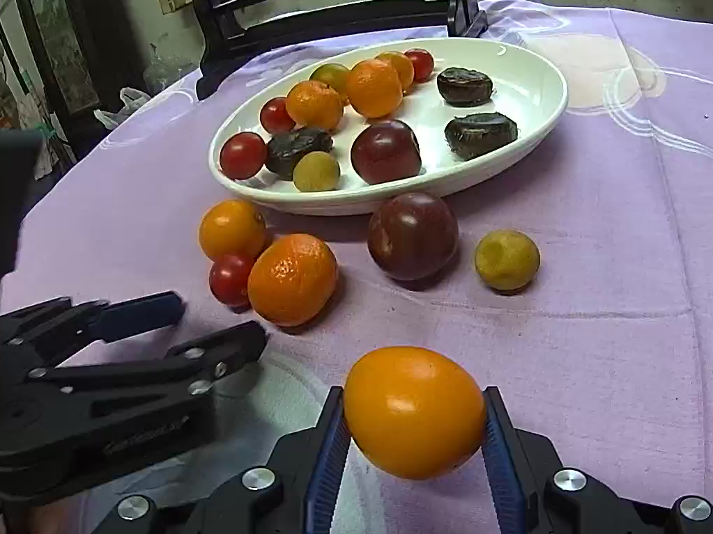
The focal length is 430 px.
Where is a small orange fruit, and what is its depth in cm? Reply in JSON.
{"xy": [414, 412], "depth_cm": 9.7}
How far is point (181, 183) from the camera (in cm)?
31.6
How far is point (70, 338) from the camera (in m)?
0.15
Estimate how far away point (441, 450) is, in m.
0.10
